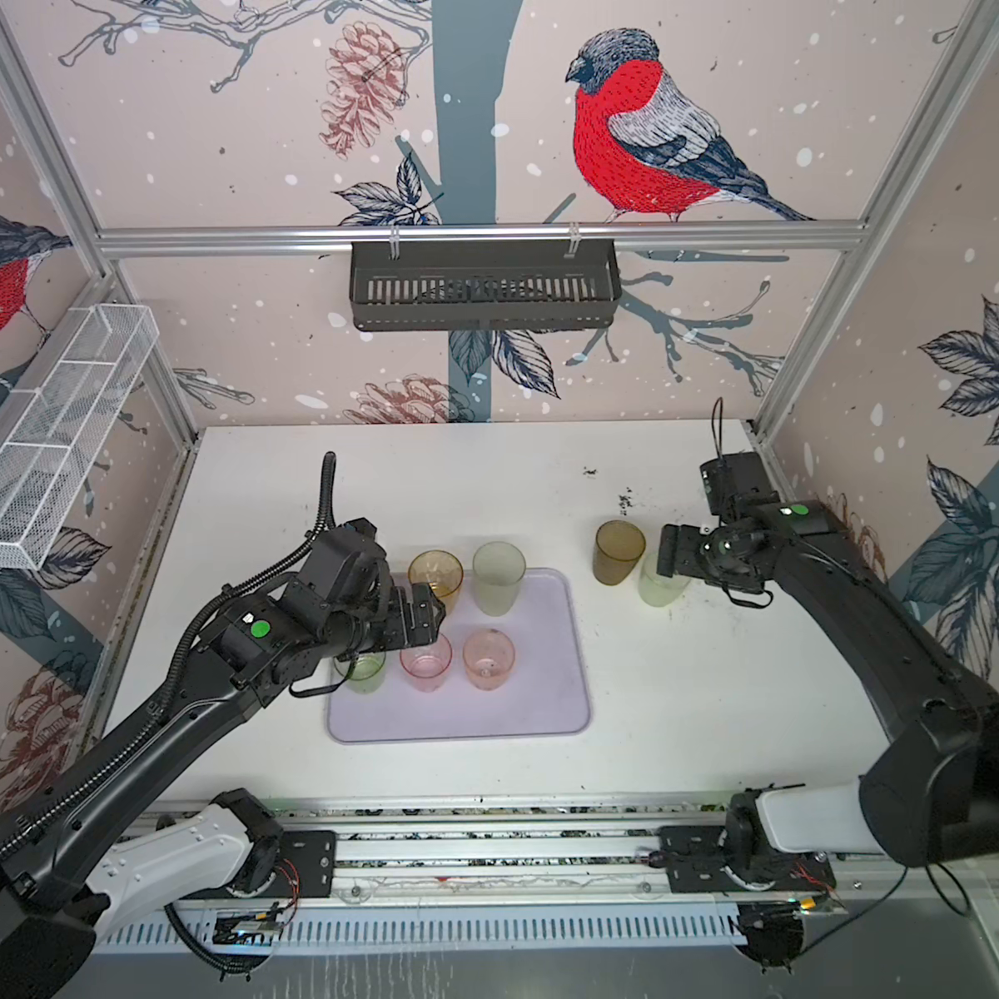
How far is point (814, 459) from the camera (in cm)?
110.3
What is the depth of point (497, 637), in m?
0.85
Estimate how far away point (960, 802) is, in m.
0.41
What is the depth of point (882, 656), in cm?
46.9
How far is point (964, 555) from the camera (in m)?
0.78
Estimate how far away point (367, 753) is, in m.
0.84
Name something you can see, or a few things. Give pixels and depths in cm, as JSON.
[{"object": "tall pale green textured glass", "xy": [496, 581], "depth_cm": 93.5}]
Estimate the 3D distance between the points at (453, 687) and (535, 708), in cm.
12.2
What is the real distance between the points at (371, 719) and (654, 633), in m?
0.45
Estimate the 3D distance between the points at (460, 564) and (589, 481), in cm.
36.8
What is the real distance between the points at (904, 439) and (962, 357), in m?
0.14
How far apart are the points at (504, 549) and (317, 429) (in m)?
0.53
